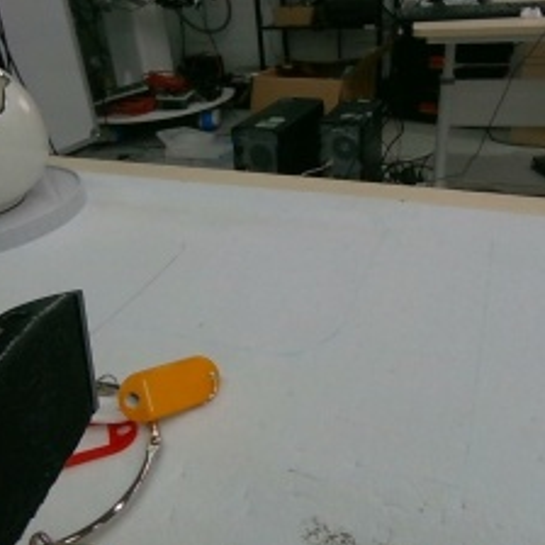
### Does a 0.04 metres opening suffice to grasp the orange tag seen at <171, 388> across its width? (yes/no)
yes

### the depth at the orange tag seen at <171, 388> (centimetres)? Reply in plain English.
Relative to the camera, the orange tag seen at <171, 388> sits at a depth of 23.2 centimetres.

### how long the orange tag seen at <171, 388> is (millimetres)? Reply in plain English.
Physically, the orange tag seen at <171, 388> is about 44 millimetres in length.

